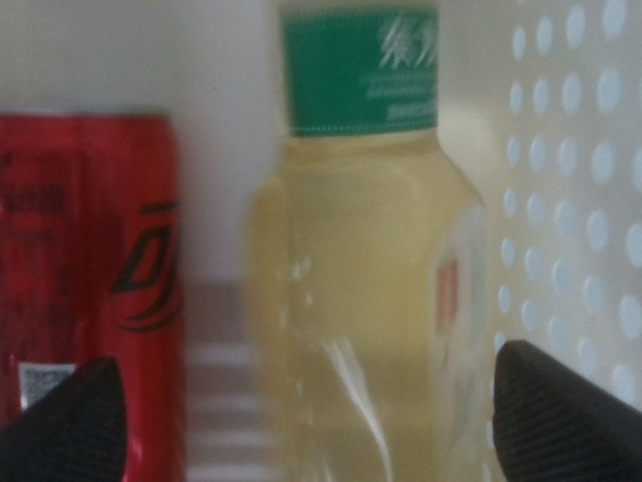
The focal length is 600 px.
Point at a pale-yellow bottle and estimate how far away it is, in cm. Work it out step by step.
Position in the image: (369, 280)
Edges: (249, 243), (486, 243)
Apparent span = 486 - 249 = 237 px
Real span ~ 8.2 cm
Distance = focal length * real span / apparent span = 600 * 8.2 / 237 = 20.8 cm
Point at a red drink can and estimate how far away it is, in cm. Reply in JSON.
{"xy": [82, 255], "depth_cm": 18.3}
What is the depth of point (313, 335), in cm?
21.1
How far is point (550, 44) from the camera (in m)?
0.202
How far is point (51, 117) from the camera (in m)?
0.184
